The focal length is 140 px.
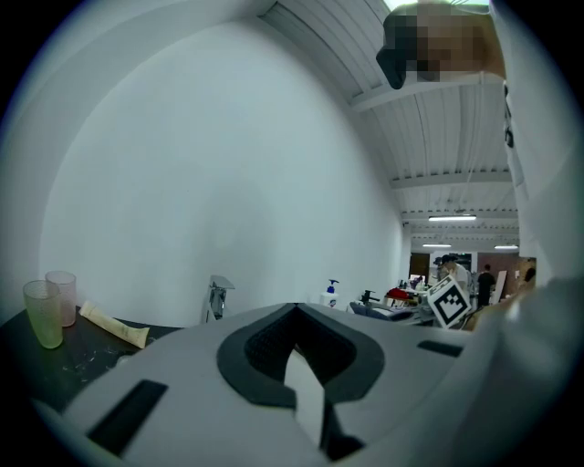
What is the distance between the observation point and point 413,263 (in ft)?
13.137

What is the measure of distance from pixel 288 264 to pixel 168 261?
419mm

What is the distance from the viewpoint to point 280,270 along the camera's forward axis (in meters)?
0.536

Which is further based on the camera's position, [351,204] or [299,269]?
[351,204]

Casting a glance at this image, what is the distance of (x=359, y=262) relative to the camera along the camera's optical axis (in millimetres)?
1075

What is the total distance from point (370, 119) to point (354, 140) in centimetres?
87.3

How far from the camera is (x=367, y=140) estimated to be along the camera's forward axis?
4.825 ft

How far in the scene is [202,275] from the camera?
345 millimetres

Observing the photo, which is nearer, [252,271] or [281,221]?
[252,271]

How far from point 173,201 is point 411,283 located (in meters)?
5.239

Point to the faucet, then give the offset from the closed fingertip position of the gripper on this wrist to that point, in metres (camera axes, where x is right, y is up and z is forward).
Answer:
(216, 296), offset (-0.194, -0.100, 0.183)

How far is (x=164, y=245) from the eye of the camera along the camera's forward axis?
0.923 feet

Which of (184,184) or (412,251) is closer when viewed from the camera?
(184,184)

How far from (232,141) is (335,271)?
2.735ft

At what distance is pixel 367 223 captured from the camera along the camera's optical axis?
3.997ft

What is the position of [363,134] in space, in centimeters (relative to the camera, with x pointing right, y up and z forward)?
(87.8, 124.1, 138.8)

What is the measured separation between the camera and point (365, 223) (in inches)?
46.48

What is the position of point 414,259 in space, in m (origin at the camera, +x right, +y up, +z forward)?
(4.396, -0.932, 3.992)
